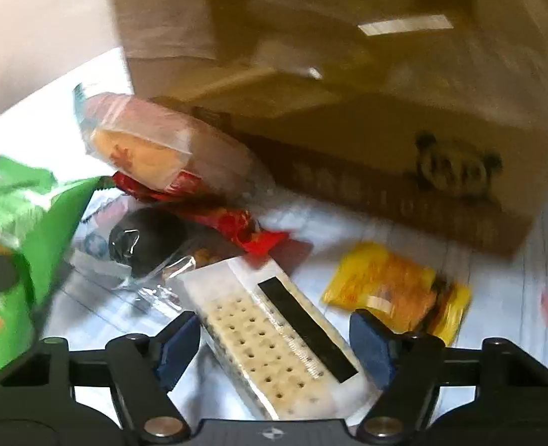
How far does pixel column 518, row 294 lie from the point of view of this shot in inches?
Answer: Roughly 6.8 inches
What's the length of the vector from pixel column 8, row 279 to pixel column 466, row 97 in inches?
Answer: Roughly 8.7 inches
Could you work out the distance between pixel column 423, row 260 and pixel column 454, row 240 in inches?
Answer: Roughly 1.0 inches
